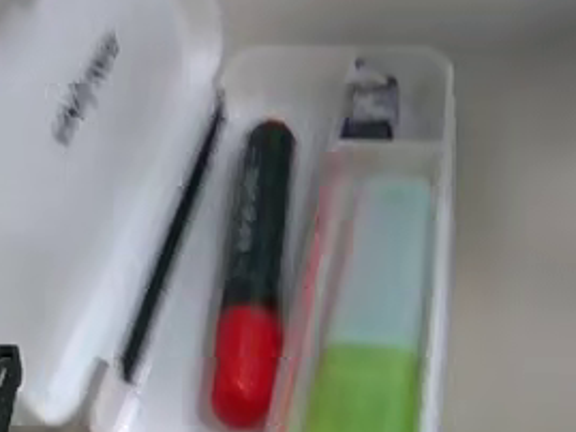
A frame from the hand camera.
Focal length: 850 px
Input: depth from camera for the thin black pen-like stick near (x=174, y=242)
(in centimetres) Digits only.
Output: 25.9
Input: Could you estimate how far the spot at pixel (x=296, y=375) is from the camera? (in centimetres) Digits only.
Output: 22.2
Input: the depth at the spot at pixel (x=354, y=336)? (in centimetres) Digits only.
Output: 22.4
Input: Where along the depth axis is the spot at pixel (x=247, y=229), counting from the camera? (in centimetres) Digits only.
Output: 25.3
